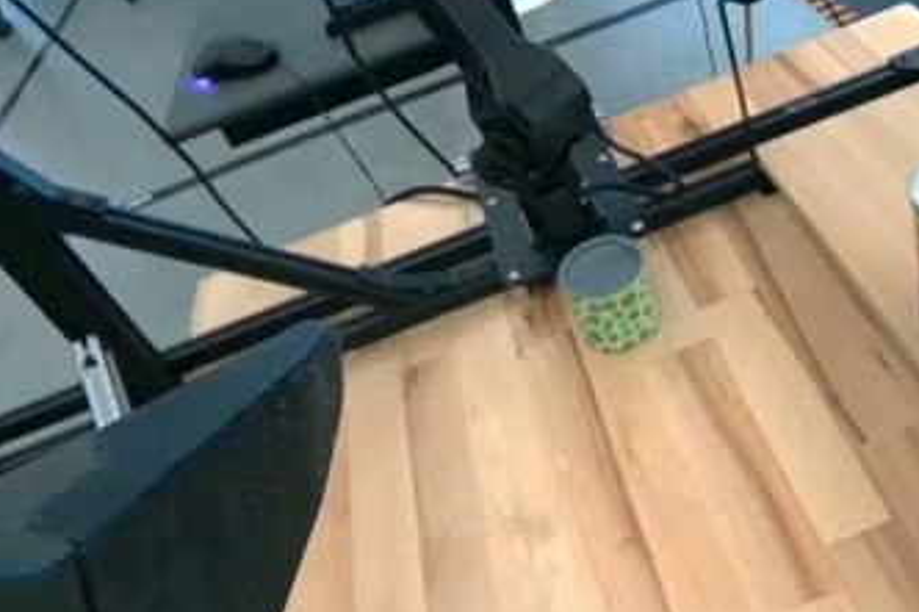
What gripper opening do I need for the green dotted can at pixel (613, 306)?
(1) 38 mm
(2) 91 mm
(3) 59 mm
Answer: 3
